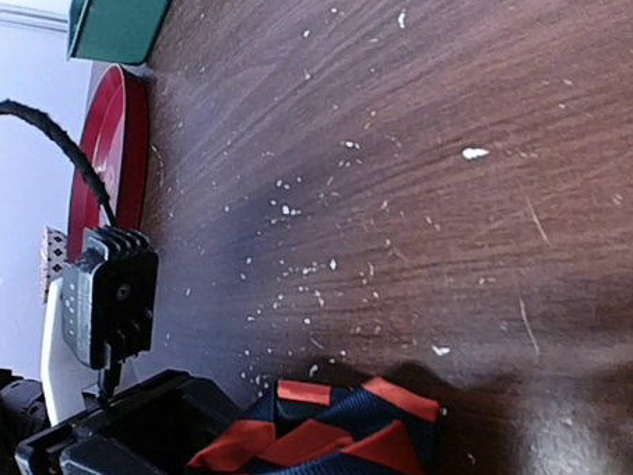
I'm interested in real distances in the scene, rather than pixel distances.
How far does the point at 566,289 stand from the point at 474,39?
0.289ft

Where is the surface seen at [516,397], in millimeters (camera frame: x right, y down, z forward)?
(58, 46, 124)

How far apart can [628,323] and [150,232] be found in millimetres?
362

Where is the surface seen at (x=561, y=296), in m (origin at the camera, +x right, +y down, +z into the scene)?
(0.067, 0.015, 0.117)

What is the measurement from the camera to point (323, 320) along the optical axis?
0.196 metres

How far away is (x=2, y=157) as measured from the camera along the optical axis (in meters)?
0.706

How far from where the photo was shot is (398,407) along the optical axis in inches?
5.64

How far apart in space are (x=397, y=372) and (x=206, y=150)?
0.208m

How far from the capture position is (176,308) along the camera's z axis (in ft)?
1.066

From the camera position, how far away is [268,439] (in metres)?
0.160

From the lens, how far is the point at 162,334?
345 millimetres

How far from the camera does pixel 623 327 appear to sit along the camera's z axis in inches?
3.99

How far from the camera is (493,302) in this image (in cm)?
13.4

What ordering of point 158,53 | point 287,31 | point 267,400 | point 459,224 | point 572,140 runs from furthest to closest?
point 158,53 → point 287,31 → point 267,400 → point 459,224 → point 572,140

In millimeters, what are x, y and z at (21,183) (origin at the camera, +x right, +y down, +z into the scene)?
(-516, -102, 721)

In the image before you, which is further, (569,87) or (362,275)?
(362,275)

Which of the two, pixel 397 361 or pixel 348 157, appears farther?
pixel 348 157

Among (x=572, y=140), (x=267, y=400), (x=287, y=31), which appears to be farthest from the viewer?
(x=287, y=31)

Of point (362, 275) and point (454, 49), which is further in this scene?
point (362, 275)

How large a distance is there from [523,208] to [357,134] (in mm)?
82

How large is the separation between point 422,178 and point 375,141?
3.0 centimetres

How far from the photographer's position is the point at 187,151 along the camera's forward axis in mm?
332

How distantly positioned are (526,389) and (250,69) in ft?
0.752
